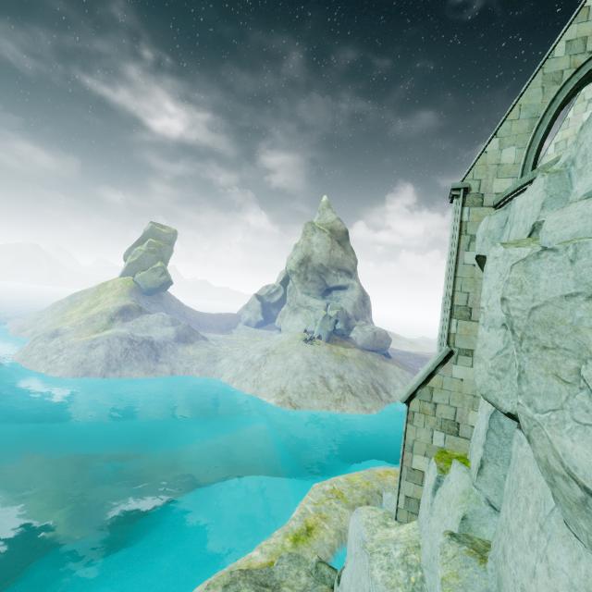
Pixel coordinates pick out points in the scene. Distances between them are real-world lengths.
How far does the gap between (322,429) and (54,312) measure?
5784 cm

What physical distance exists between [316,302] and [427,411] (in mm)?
41763

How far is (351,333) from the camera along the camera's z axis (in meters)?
45.9

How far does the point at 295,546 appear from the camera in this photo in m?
13.7

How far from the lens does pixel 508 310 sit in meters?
3.02

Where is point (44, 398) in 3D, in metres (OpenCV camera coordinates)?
(-25.96, 10.56, 30.59)

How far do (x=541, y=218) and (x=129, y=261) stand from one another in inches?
2818

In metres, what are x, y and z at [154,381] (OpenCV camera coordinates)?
(-17.48, 10.60, 36.69)

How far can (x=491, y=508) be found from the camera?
209 inches

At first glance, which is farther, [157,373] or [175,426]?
[157,373]

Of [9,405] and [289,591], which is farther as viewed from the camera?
[9,405]

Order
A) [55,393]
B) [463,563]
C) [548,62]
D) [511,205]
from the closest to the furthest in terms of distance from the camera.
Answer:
[463,563]
[511,205]
[548,62]
[55,393]

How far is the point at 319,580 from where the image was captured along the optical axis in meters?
8.30

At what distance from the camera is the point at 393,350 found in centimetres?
6506

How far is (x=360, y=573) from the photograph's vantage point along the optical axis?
22.2 ft

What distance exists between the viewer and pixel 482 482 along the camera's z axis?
17.6ft

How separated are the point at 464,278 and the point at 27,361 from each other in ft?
156

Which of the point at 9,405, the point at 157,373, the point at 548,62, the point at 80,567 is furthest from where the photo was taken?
the point at 157,373

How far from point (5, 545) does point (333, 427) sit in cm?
2680

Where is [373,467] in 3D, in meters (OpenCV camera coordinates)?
(5.78, 12.84, 22.16)

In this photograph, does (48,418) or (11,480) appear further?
(48,418)

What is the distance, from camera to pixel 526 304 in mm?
2797

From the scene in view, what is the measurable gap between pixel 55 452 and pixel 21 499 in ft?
12.9
